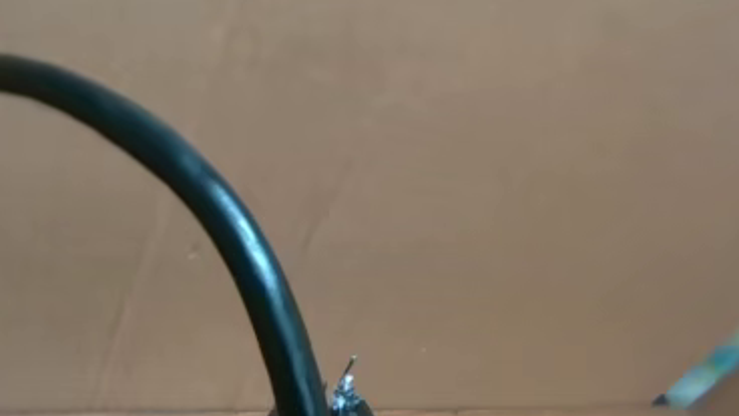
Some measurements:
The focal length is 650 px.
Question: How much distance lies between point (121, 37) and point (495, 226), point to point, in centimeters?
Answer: 38.9 centimeters

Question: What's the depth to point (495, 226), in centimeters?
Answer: 64.7 centimeters

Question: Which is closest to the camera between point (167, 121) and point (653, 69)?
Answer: point (167, 121)

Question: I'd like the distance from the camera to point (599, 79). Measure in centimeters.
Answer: 56.0 centimeters

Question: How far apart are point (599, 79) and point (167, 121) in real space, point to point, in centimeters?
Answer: 35.6 centimeters

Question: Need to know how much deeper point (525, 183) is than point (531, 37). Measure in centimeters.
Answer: 11.0 centimeters

